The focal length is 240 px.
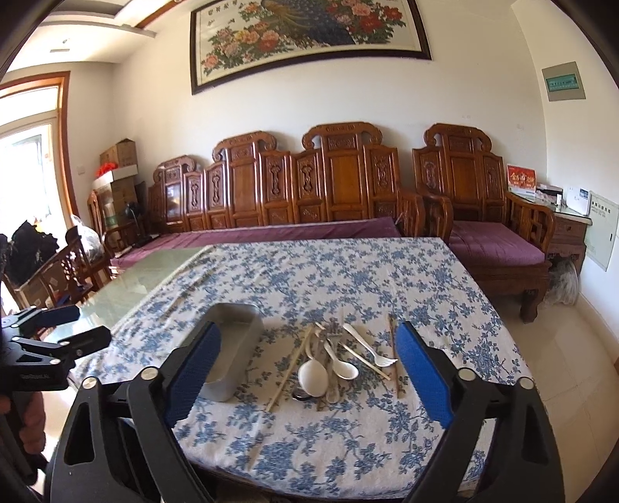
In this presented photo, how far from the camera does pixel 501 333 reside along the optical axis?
356 millimetres

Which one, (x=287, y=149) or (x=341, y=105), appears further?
(x=287, y=149)

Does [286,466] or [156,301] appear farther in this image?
[156,301]

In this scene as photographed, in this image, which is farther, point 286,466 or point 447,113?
point 447,113

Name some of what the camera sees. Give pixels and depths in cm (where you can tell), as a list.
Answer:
- utensils (337, 364): 37.2 cm
- tin (247, 332)

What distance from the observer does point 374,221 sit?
1.405 m

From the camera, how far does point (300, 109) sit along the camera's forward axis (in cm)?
139.8

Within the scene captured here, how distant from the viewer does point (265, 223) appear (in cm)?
164.4

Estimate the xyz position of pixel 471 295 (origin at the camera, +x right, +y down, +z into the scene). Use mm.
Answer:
(410, 85, 492)

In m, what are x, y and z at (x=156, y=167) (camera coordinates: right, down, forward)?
(-1.386, -0.862, 1.747)

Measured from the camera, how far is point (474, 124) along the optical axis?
115.0 centimetres

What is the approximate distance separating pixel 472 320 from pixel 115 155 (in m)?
2.697

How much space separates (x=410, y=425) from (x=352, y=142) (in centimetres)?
151.9

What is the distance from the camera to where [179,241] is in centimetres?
156.8

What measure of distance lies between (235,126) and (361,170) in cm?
99.4

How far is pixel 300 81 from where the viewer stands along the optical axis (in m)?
1.306

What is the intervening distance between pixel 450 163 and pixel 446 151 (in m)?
0.081

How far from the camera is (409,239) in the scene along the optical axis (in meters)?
0.850
